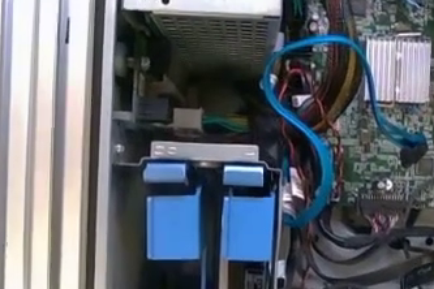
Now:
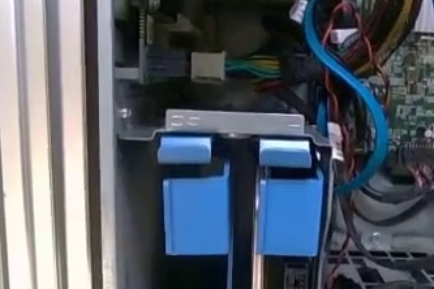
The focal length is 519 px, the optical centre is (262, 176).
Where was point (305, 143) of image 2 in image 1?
[260, 168]
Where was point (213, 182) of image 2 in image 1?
[187, 199]
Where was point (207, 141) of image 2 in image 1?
[183, 166]
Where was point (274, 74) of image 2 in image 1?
[244, 129]
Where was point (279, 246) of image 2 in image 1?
[240, 252]
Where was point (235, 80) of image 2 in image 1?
[212, 134]
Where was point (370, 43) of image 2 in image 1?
[322, 104]
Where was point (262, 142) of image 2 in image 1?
[226, 167]
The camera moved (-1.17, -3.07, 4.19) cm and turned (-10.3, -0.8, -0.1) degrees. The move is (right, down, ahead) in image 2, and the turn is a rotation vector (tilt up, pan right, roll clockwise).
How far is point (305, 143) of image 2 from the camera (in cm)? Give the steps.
In image 1: (260, 168)
Lens distortion: small
Corrected for the turn = (260, 168) rotated by (10.3, 0.8, 0.1) degrees = (267, 73)
Disparity in y = 73 - 143 = -70 px
Pixels from centre = 73 - 176 = -103 px
Depth = (focal length × move down - pixels from centre × move ahead) / disparity = (519 × (-3.07) - (-103) × 4.19) / (-70) = (-1593.33 - (-431.57)) / (-70) = -1161.76 / (-70) = 16.6 cm
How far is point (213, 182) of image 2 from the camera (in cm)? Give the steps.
In image 1: (187, 199)
Lens distortion: small
Corrected for the turn = (187, 199) rotated by (10.3, 0.8, 0.1) degrees = (194, 105)
Disparity in y = 105 - 182 = -77 px
Pixels from centre = 105 - 176 = -71 px
Depth = (focal length × move down - pixels from centre × move ahead) / disparity = (519 × (-3.07) - (-71) × 4.19) / (-77) = (-1593.33 - (-297.49)) / (-77) = -1295.84 / (-77) = 16.8 cm
